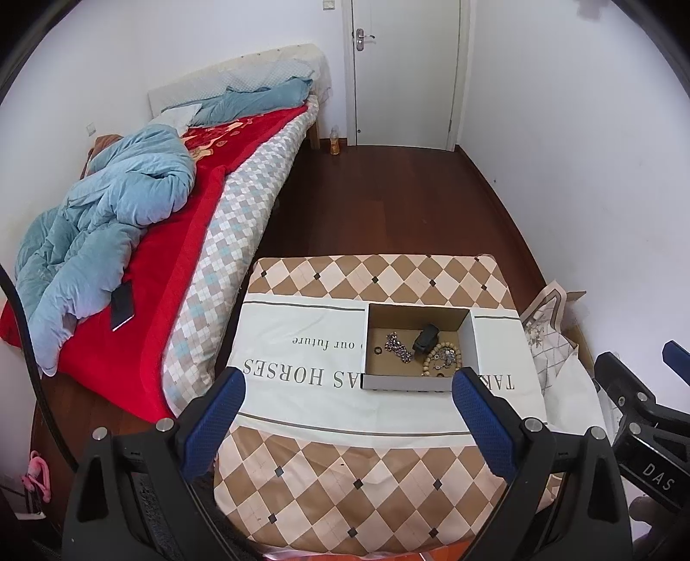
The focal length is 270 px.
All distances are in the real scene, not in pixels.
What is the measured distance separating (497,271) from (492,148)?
4.369ft

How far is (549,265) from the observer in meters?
0.942

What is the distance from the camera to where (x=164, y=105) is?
4.659ft

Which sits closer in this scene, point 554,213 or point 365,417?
point 365,417

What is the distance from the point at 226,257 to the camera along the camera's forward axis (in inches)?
23.40

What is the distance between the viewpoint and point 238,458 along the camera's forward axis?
33.3 cm

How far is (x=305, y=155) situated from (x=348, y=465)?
211.7cm

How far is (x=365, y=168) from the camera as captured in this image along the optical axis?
1.728 metres

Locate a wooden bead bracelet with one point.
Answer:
[435,354]

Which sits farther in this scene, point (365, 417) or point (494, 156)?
point (494, 156)

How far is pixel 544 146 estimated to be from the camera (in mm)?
831

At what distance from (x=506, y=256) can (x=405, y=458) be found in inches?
48.10

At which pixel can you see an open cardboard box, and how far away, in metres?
(475, 345), 0.372 metres

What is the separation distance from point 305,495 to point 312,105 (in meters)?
1.881

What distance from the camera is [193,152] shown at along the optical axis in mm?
1063

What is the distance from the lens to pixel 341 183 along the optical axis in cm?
160.9

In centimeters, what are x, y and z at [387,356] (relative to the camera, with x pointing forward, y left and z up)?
(44.0, -7.0, -10.7)

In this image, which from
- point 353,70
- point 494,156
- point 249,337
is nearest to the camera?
point 249,337

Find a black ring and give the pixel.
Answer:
(377, 351)

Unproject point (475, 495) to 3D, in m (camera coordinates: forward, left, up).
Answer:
(0.283, -0.198, -0.311)
